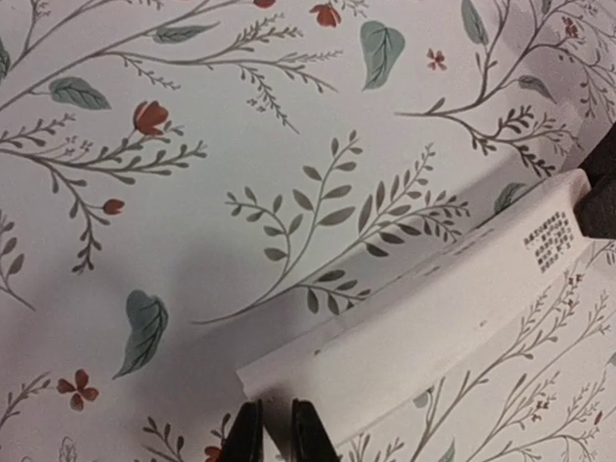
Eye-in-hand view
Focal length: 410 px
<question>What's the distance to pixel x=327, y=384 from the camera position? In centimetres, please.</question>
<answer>10.0 centimetres</answer>
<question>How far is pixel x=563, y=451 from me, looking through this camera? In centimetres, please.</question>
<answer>15.7 centimetres</answer>
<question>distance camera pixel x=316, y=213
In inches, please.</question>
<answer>5.2 inches</answer>
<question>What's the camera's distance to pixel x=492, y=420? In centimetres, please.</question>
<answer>14.5 centimetres</answer>
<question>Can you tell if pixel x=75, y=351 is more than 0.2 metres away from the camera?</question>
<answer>no</answer>
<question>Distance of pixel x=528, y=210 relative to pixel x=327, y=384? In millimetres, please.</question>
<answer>90 millimetres</answer>
